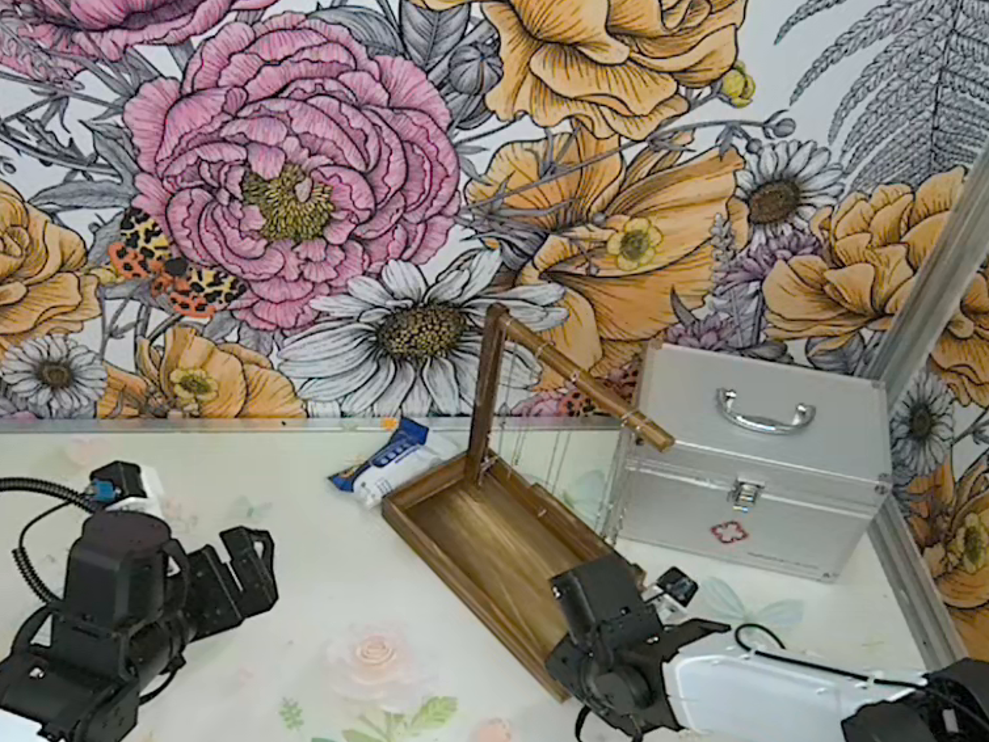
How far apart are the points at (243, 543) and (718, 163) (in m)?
0.644
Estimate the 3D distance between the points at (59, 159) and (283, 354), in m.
0.332
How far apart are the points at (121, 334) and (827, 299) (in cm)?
81.9
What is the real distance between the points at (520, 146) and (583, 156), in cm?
6.7
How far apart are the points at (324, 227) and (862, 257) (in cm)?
59.8
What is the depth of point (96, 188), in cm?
102.8
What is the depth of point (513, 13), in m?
0.902
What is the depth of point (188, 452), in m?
1.254
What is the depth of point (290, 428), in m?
1.268
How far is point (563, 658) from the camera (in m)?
0.898
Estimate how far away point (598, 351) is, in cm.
120.7
